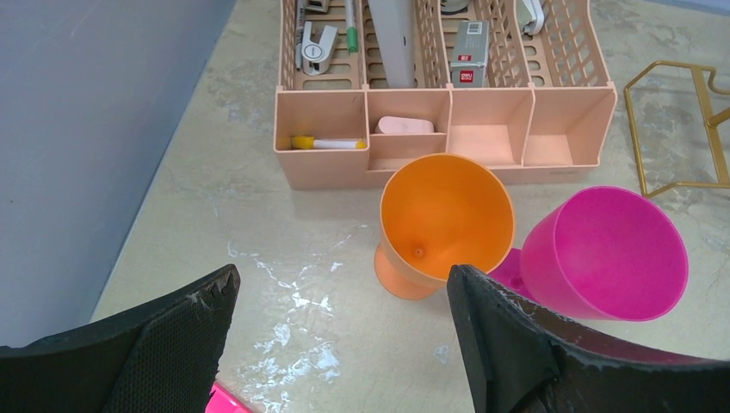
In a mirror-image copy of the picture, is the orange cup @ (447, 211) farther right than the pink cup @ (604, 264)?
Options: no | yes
yes
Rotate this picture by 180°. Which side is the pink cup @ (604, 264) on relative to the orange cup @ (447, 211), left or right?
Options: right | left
left
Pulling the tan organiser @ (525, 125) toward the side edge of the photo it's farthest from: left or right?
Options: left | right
left
